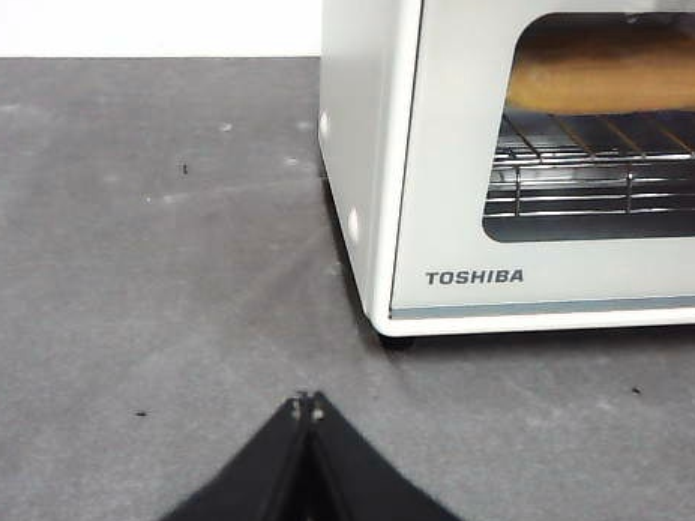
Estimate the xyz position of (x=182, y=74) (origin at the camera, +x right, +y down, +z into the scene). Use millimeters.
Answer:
(-160, -181, 658)

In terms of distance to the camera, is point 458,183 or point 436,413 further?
point 436,413

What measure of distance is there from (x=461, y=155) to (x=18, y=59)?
0.603 meters

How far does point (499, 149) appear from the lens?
26.0 centimetres

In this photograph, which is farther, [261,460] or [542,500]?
[542,500]

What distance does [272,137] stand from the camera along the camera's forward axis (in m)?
0.535

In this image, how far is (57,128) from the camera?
534 mm

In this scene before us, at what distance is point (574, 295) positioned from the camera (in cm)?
29.3

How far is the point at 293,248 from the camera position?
15.57 inches

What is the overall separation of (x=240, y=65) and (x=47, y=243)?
14.25 inches

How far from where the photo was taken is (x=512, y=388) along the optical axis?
30.5 centimetres

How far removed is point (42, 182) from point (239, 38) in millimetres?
325

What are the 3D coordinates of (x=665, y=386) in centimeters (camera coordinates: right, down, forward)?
(14.0, 5.6, 31.0)

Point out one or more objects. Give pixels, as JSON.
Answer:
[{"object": "corn", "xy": [635, 71]}]

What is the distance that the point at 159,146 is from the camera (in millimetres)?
512

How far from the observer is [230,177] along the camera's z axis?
470mm

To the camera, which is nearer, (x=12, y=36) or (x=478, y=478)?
(x=478, y=478)

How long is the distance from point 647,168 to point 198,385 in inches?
8.02
